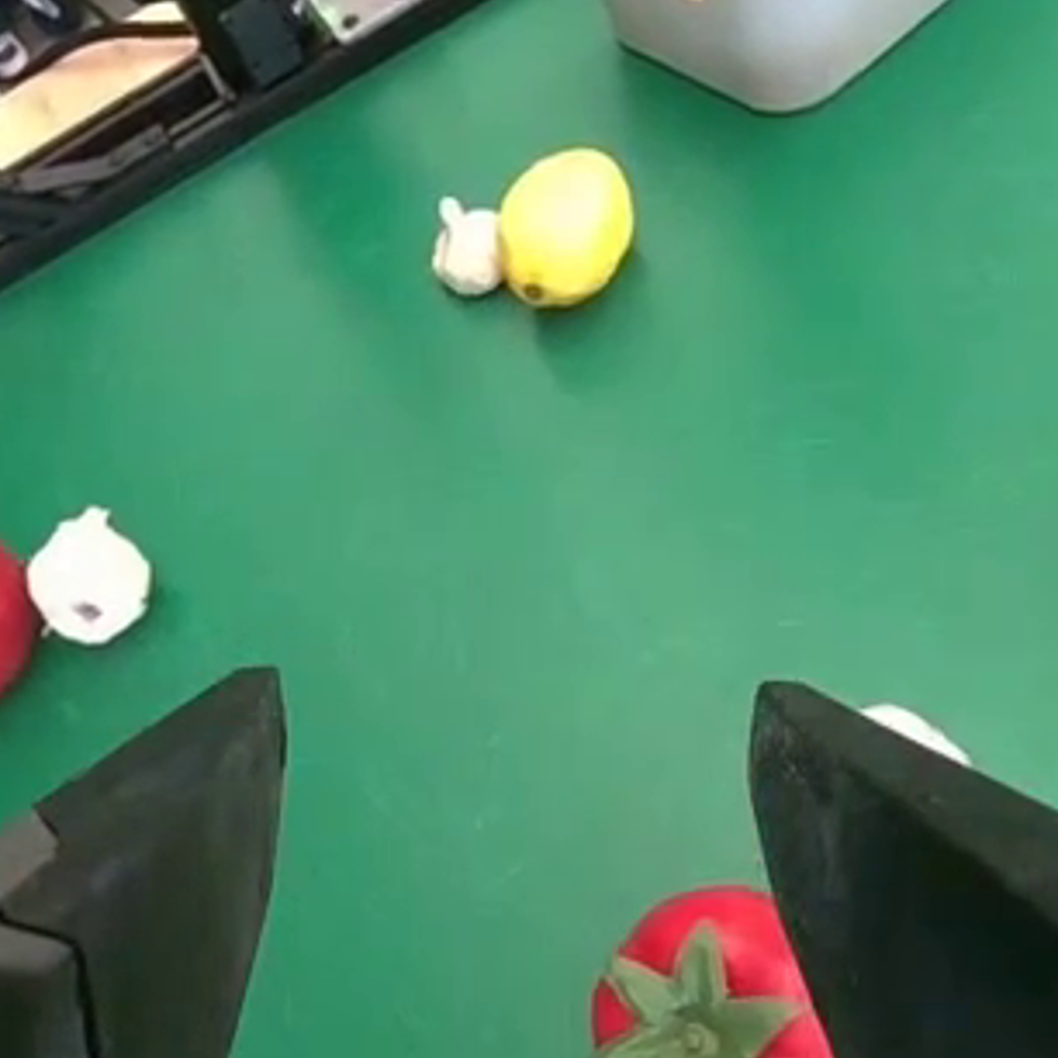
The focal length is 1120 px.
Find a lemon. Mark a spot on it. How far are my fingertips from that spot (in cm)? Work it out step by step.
Where the fingertips would meet: at (529, 716), depth ≈ 10.9 cm
Lemon: at (568, 205), depth ≈ 41.4 cm
Forward = object depth - fingertip depth = 41.4 - 10.9 = 30.5 cm
Right of the fingertips ≈ 4.4 cm
Down from the fingertips ≈ -13.7 cm
Distance = √(forward² + right² + down²) = √(30.5² + 4.4² + (-13.7)²) = 33.7 cm
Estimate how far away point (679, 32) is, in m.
0.458
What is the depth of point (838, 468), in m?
0.364
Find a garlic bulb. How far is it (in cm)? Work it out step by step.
Position in the image: (84, 568)
Opposite edges: (48, 538), (123, 628)
Apparent size = √((123 - 48)² + (628 - 538)²) = 117 px
Actual size ≈ 4.3 cm
Depth = focal length · actual size / apparent size = 1120 · 4.3 / 117 = 41.2 cm
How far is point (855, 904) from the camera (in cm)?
8.5
